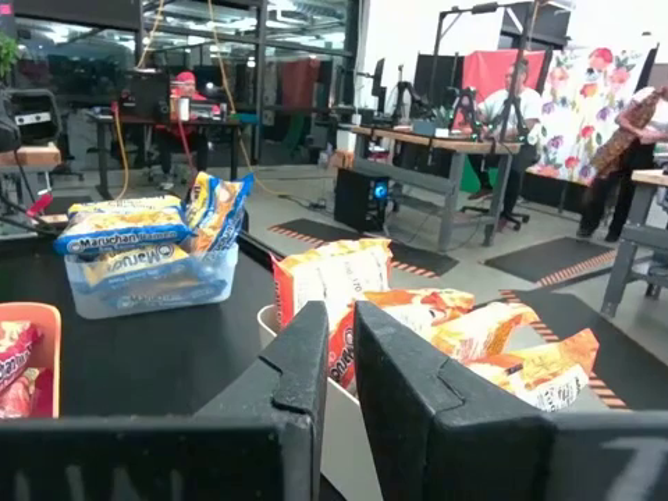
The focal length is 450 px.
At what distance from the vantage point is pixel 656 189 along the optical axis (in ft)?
8.28

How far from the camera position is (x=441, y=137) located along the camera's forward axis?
3.19m

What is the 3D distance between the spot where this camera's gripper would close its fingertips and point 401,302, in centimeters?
16.7

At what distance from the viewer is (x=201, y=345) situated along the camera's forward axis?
405 mm

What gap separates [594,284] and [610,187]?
153.1 centimetres

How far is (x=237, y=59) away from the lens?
441.8 cm

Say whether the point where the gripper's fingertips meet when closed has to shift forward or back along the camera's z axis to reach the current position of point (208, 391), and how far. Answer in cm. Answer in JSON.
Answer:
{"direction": "forward", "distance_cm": 23.5}

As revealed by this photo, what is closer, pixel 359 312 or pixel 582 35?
pixel 359 312

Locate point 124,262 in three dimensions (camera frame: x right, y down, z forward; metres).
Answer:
(-0.214, 0.012, 0.450)

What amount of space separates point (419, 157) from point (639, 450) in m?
3.84

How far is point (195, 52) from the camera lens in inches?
163.95

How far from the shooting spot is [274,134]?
16.130 ft

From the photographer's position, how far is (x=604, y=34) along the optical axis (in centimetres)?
432.7

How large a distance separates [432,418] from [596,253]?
4.03m

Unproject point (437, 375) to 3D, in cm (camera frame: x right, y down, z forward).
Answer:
(1.6, 1.9, 7.2)

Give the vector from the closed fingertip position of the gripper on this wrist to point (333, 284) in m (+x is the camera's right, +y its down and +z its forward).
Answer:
(-0.005, 0.006, 0.206)

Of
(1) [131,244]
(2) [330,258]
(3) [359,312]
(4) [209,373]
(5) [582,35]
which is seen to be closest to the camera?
(3) [359,312]

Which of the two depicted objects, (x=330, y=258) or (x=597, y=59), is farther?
(x=597, y=59)

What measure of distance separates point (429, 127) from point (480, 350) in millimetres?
3261

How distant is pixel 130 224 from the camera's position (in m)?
0.46

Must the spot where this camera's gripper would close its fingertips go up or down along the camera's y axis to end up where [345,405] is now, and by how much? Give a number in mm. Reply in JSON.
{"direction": "down", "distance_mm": 70}

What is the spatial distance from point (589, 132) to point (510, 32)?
122.2cm

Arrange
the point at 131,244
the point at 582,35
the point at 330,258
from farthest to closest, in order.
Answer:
the point at 582,35 → the point at 131,244 → the point at 330,258

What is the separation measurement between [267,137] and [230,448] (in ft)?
16.65

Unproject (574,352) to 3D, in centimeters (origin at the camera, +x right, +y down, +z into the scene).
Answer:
(13.5, 5.8, 26.5)

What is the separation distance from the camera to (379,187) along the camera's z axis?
3707mm

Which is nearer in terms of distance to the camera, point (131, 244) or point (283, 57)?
point (131, 244)
